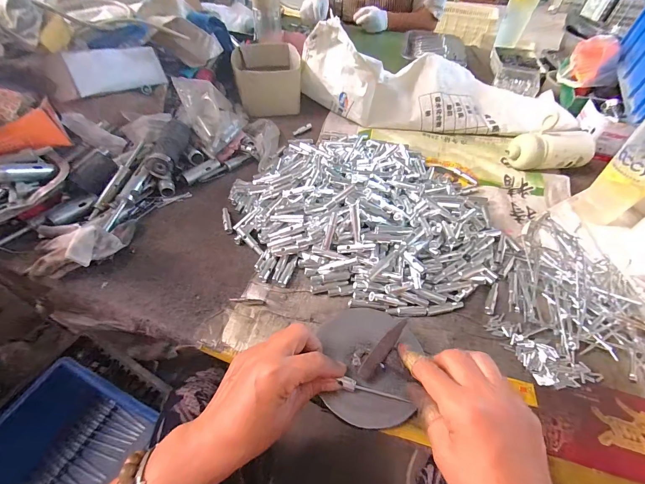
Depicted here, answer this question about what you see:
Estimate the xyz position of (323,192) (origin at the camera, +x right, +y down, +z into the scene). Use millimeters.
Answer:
(2, -73, 450)

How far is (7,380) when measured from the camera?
76.4 cm

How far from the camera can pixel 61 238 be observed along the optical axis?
1.273 ft

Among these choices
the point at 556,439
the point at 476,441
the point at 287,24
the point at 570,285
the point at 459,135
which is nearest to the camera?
the point at 476,441

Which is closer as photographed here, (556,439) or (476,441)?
(476,441)

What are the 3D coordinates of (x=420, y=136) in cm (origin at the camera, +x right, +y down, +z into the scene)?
(21.1, -22.7, 66.0)

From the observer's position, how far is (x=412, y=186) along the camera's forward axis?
1.569 feet

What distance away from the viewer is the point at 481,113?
681 mm

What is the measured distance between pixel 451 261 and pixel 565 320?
6.06 inches

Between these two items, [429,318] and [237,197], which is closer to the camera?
[429,318]

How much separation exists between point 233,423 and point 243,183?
14.77 inches

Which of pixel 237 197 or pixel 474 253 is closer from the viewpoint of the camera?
pixel 474 253

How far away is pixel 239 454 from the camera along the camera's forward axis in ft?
0.815

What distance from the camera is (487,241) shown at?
0.436 m

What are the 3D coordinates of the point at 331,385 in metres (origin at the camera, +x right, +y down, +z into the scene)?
(0.009, 0.143, 0.305)

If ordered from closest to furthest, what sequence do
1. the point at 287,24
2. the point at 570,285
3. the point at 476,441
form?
the point at 476,441, the point at 570,285, the point at 287,24

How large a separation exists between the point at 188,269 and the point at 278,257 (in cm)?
12.0

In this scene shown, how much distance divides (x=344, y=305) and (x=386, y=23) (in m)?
1.160

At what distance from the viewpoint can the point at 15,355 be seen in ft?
2.548

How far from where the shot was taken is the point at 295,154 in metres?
0.582

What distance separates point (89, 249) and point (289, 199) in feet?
0.876

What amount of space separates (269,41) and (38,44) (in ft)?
1.564

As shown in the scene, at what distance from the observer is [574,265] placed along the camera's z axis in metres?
0.442
